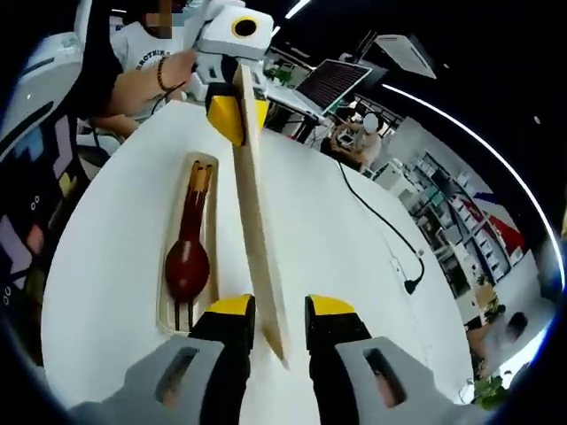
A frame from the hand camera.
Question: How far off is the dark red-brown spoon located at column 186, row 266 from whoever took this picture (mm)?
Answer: 132 millimetres.

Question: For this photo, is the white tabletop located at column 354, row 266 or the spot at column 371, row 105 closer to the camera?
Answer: The white tabletop located at column 354, row 266.

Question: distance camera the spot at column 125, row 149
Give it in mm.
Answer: 201 millimetres.

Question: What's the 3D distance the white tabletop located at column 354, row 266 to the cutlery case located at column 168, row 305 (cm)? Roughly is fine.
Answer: 28 centimetres.

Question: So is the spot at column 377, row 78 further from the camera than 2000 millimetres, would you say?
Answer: Nope.

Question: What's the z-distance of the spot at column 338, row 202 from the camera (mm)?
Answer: 432 millimetres.

